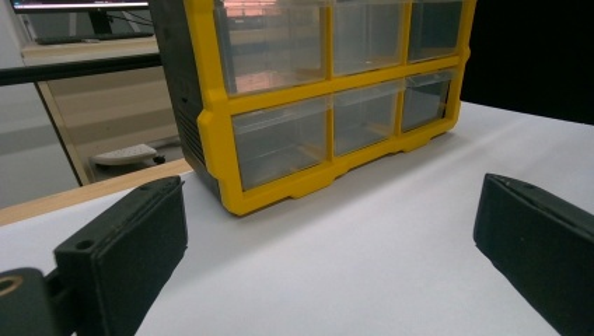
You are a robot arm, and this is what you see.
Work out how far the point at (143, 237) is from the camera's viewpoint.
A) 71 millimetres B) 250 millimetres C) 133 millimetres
A
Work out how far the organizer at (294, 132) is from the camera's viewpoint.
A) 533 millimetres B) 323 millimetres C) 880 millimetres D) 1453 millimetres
B
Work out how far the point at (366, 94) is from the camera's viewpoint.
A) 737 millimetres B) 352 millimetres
B
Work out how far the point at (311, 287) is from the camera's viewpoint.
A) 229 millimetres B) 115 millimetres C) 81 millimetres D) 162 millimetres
A
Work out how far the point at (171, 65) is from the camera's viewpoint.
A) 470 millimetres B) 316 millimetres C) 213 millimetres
B
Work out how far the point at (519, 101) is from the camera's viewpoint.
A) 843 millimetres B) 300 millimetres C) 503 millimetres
A
